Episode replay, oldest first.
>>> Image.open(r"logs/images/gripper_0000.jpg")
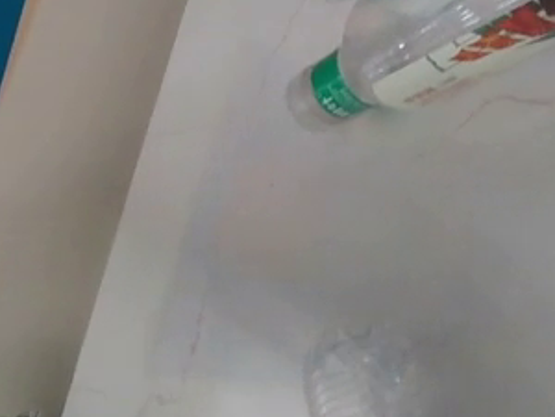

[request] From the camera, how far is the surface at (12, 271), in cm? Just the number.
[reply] 74.5
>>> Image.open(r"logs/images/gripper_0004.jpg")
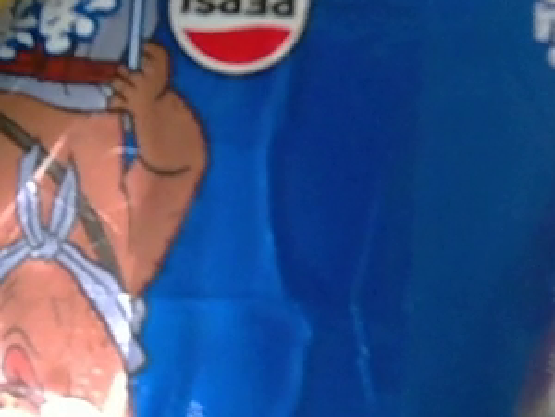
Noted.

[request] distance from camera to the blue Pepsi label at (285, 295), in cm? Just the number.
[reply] 4.9
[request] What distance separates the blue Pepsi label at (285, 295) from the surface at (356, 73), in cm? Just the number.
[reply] 1.5
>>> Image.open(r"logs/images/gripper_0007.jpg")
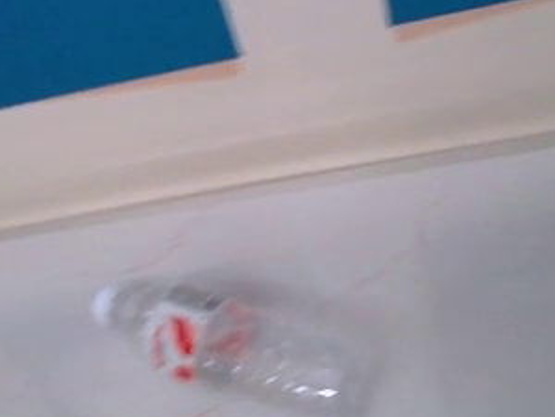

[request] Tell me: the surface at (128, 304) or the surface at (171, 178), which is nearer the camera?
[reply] surface at (128, 304)
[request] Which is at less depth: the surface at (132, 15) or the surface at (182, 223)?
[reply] surface at (132, 15)
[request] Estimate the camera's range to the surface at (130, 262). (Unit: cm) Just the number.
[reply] 65.6
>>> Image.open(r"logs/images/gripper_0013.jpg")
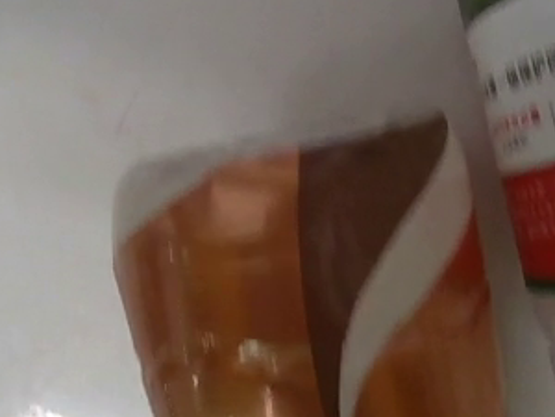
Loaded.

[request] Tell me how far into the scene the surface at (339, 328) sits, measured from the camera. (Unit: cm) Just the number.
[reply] 9.6
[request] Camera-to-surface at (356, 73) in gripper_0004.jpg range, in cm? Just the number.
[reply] 4.8
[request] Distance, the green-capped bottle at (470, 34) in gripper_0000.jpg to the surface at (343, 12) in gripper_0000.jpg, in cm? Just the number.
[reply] 18.5
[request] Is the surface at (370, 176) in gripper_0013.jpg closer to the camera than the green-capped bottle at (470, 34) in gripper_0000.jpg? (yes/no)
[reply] yes
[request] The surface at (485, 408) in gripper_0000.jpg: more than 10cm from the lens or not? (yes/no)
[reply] yes
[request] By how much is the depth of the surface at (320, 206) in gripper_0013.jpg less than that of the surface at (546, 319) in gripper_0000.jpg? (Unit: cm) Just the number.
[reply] 23.3
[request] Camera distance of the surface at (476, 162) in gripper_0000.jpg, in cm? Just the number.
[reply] 38.1
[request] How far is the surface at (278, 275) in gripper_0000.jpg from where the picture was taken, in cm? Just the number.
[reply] 49.2
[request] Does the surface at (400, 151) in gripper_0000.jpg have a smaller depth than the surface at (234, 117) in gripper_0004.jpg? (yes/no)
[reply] no
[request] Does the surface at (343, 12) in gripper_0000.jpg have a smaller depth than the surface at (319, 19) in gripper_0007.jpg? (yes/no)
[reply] yes
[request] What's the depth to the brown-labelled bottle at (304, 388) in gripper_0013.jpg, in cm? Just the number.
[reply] 9.6
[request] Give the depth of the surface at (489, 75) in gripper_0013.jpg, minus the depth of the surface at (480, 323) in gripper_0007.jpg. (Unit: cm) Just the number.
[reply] -41.5
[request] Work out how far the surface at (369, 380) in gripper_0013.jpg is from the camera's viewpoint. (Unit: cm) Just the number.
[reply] 9.7
